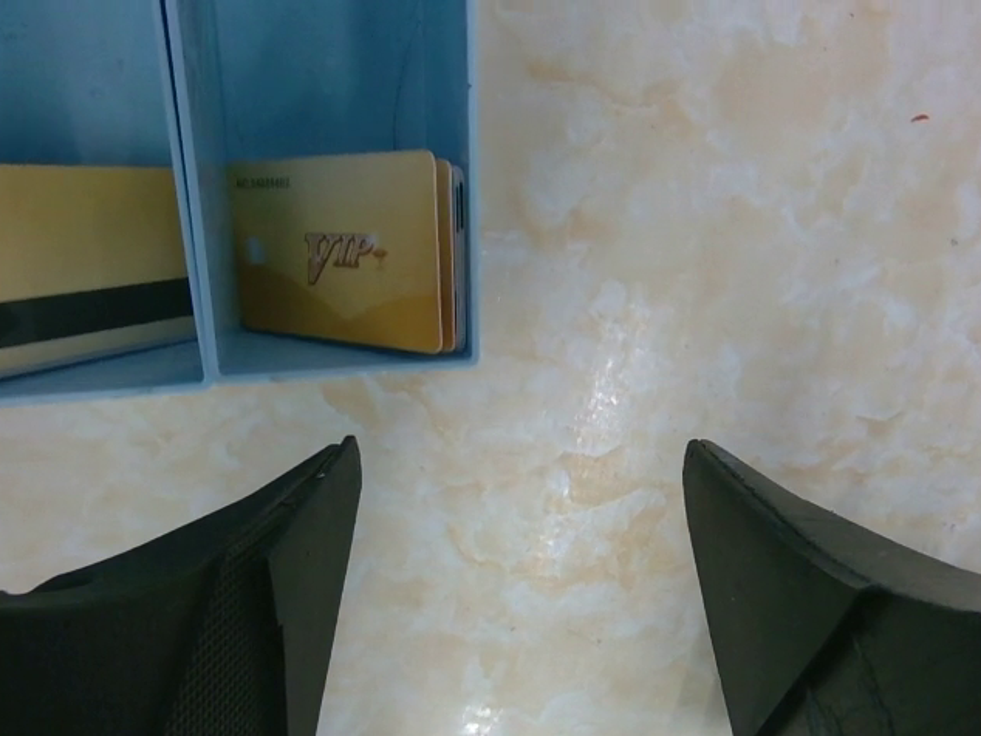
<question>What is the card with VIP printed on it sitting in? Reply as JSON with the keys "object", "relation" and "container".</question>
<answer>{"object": "VIP card", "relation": "in", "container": "blue open box"}</answer>
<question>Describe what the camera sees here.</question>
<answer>Two blue open boxes, or compartments, sit side by side at the top left on a shiny cream and tan marbled surface. The right one holds a few cards with a gold VIP card in front, and the left one holds a gold card with a dark stripe. Two dark gripper fingers reach in from the bottom corners, with nothing between them.</answer>
<question>Relative to my fingertips, how far to the side is the blue tray located at (317, 359)?</question>
<answer>left: 2.3 inches</answer>
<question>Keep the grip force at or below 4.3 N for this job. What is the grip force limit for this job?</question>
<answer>4.3 N</answer>
